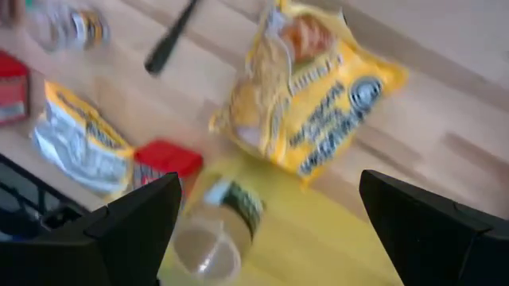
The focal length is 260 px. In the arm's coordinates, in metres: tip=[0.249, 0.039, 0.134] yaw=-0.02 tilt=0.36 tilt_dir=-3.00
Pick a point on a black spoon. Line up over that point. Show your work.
Black spoon: at (156, 60)
Where the gripper would land: (314, 115)
Gap right in the picture ≈ -0.168 m
Gap up in the picture ≈ 0.031 m
Picture right, in the arm's axes = (cos(yaw), sin(yaw)) = (cos(-0.02), sin(-0.02)) = (1.000, -0.020)
Picture up, in the arm's axes = (-sin(yaw), cos(yaw)) = (0.020, 1.000)
Move = gap right · picture right + gap up · picture up = -0.168 · (1.000, -0.020) + 0.031 · (0.020, 1.000) = (-0.167, 0.034) m
New position = tip + move = (0.249, 0.039) + (-0.167, 0.034) = (0.082, 0.073) m
Distance to move = √((-0.167)² + 0.034²) = 0.170 m
Lined up before moving (within 0.02 m)? 0.170 ≥ 0.02, so no
